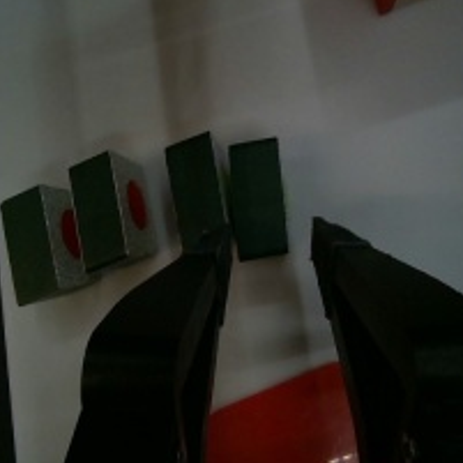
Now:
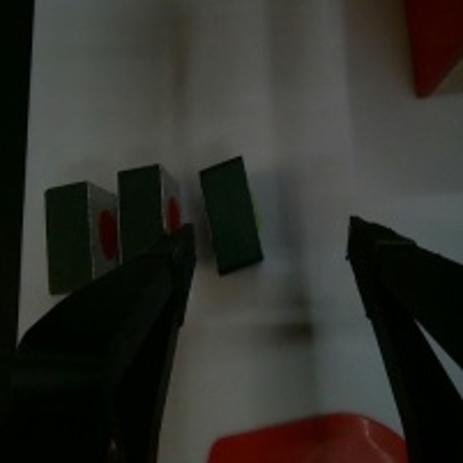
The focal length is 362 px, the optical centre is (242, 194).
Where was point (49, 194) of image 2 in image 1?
[5, 207]
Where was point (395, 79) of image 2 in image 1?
[353, 2]
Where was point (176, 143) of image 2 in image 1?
[134, 126]
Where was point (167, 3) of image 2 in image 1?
out of view
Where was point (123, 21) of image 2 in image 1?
[66, 14]
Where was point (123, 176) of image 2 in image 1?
[74, 171]
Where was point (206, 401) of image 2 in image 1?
hidden
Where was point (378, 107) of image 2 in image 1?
[339, 36]
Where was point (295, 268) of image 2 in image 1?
hidden
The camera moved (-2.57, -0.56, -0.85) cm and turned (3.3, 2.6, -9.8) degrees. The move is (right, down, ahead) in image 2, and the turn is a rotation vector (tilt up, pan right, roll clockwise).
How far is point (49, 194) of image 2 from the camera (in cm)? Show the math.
Match in image 1: (5, 207)
Lens distortion: small
Without the rotation = (5, 207) rotated by (-3.3, -2.6, 9.8) degrees = (-20, 185)
Disparity in x = -20 - 49 = -69 px
Pixels from centre = -20 - 242 = -262 px
Depth = (focal length · move right - pixels from centre · move ahead) / disparity = (362 · (-2.57) - (-262) · (-0.85)) / (-69) = (-930.34 - 222.7) / (-69) = -1153.04 / (-69) = 16.7 cm
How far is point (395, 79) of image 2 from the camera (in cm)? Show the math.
Match in image 1: (353, 2)
Lens distortion: small, but non-square pixels can throw off triangulation
Depth by eye ≈ 20.5 cm
